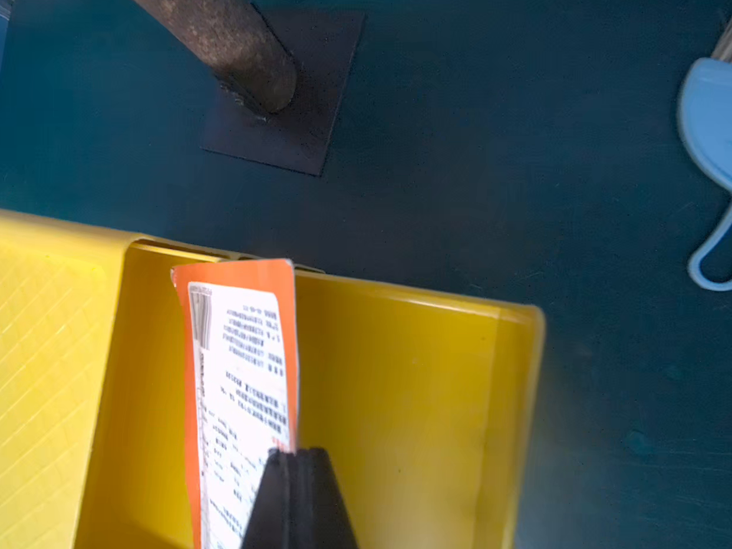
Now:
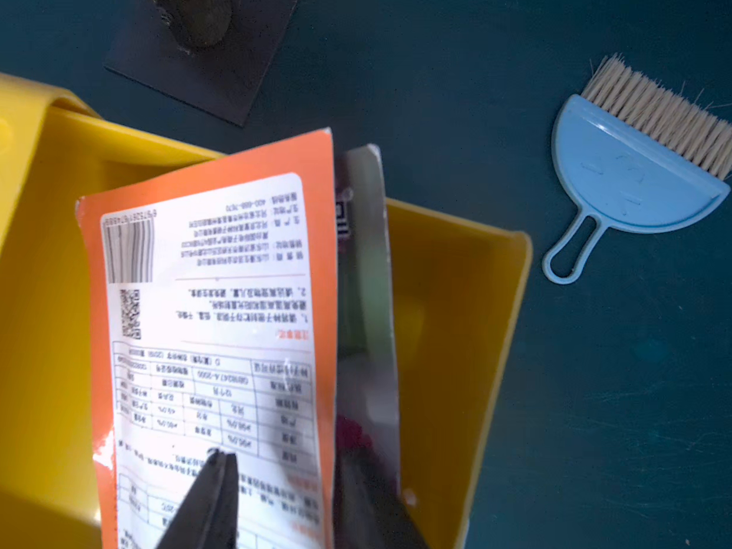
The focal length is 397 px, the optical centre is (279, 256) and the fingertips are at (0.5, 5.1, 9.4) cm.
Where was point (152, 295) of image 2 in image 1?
[209, 363]
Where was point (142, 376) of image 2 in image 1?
[206, 428]
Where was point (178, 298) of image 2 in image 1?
[220, 373]
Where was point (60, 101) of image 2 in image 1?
[135, 241]
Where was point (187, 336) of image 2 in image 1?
[225, 408]
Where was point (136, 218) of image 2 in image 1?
[204, 291]
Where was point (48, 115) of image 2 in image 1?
[126, 256]
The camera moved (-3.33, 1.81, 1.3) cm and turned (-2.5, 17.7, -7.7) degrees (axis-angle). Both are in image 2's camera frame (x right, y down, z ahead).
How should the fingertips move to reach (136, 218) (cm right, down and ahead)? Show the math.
Same point in image 1: (204, 291)
Lens distortion: small
With the camera's turn undone = (204, 291) rotated by (2.5, -17.7, 7.7) degrees = (62, 256)
Parallax in x = 62 - 136 = -74 px
Pixels from centre = 62 - 279 = -217 px
Depth = (focal length * move right - pixels from centre * move ahead) / parallax = (397 * (-3.33) - (-217) * 1.3) / (-74) = (-1322.01 - (-282.1)) / (-74) = -1039.91 / (-74) = 14.1 cm
Right of the camera = (x - centre x) * depth / focal length = (136 - 279) * 14.1 / 397 = -5.1 cm
Down from the camera = (y - centre y) * depth / focal length = (218 - 256) * 14.1 / 397 = -1.3 cm
Offset = (right, down, depth) - fingertips = (-5.1, -1.3, 14.1) - (0.5, 5.1, 9.4) = (-5.6, -6.4, 4.7) cm
Would closing now pinch that exact spot? no
